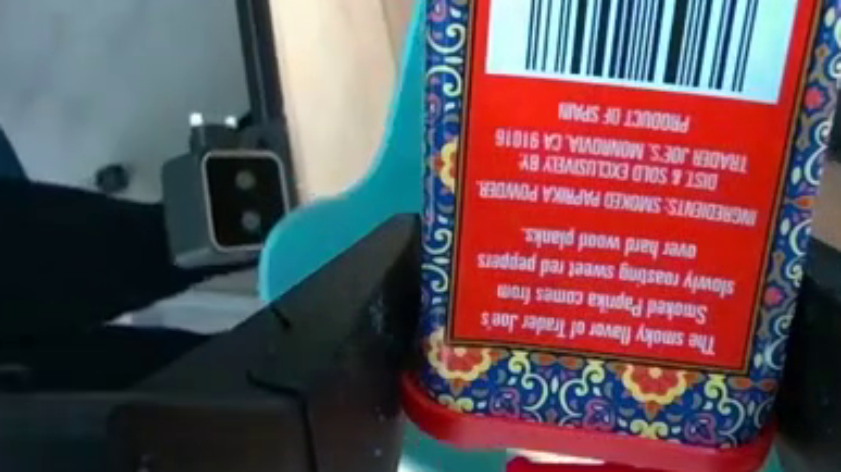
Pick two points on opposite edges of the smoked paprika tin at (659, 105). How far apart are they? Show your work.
Real span ≈ 4.4 cm
Edges: (427, 94), (831, 114)
Apparent span = √((831 - 427)² + (114 - 94)²) = 404 px
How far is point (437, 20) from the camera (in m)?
0.08
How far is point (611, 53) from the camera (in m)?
0.08
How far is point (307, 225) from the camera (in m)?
0.20
